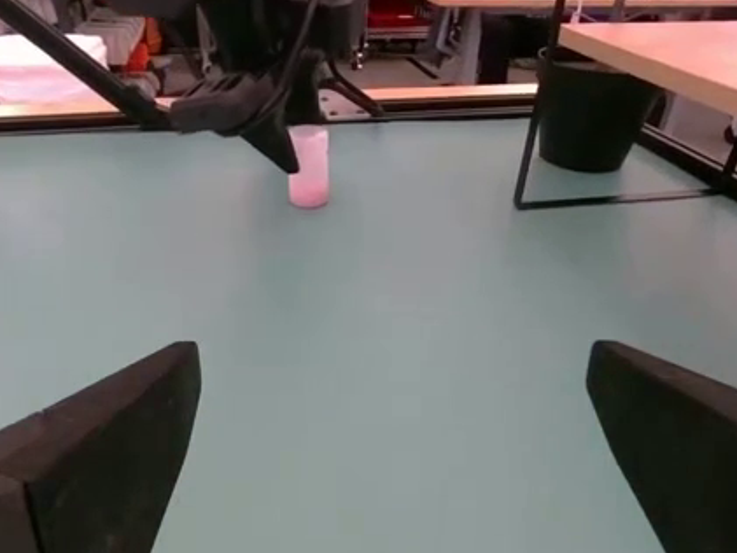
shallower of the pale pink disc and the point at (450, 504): not in this picture
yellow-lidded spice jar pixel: no yellow-lidded spice jar in this image
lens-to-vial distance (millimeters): 448
